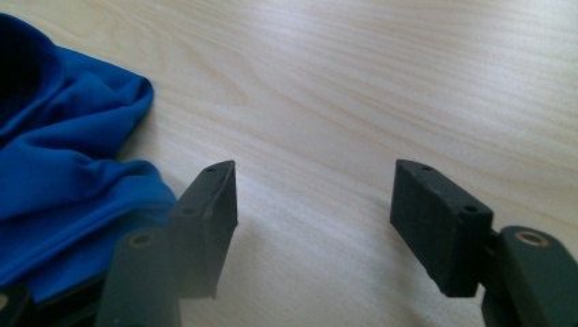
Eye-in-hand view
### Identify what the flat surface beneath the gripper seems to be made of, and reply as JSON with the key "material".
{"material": "wood"}

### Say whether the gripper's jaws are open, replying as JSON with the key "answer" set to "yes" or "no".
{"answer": "yes"}

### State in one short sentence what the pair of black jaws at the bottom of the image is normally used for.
They are used for gripping and holding objects.

### Estimate the real-world distance between the spot at pixel (228, 270) and the cloth at (62, 157). [inches] A rough figure will do.
3 in

### The spot at pixel (505, 157) — depth (inches)? A rough figure will do.
5 in

### Guess how far the cloth at (62, 157) is from the lens. [inches] A rough figure will do.
4 in

